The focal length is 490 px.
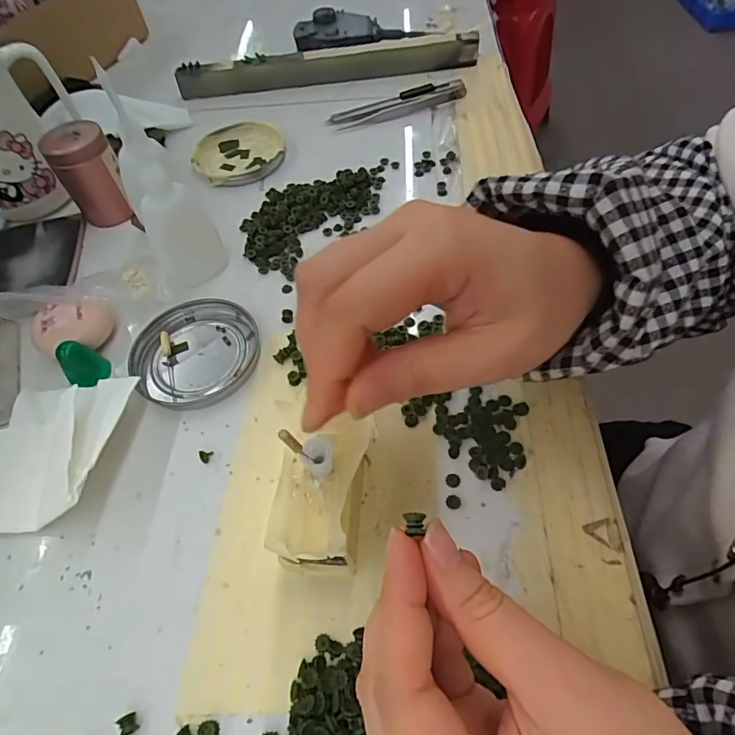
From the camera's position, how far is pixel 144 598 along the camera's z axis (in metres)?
0.23

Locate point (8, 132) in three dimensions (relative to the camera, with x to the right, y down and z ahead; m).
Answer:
(-0.260, -0.170, 0.352)

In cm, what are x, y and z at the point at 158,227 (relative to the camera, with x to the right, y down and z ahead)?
(-13.3, -8.9, 31.0)

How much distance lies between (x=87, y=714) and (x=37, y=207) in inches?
14.27

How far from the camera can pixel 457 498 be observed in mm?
243

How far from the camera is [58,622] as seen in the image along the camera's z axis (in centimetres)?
22.7

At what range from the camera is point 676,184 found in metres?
0.28

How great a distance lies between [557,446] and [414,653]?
0.15 meters

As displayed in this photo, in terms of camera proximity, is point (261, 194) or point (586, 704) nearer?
point (586, 704)

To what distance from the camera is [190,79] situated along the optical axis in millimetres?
480

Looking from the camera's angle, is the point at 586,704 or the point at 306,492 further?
the point at 306,492

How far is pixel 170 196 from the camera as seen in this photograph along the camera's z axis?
303mm

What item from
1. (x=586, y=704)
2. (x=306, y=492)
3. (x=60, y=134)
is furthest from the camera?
(x=60, y=134)

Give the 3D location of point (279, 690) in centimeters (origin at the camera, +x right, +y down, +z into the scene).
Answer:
(-3.7, 13.6, 20.5)

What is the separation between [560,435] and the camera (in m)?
0.26

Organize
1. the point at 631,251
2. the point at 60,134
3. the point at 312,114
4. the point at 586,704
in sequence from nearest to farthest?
1. the point at 586,704
2. the point at 631,251
3. the point at 60,134
4. the point at 312,114

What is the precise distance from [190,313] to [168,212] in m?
0.06

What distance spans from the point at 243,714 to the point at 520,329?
0.19 metres

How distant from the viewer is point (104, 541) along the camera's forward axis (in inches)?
9.75

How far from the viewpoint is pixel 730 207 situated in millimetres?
277

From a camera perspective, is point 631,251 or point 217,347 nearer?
point 631,251

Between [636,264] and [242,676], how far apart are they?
23.0cm

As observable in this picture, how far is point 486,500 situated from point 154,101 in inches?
19.11
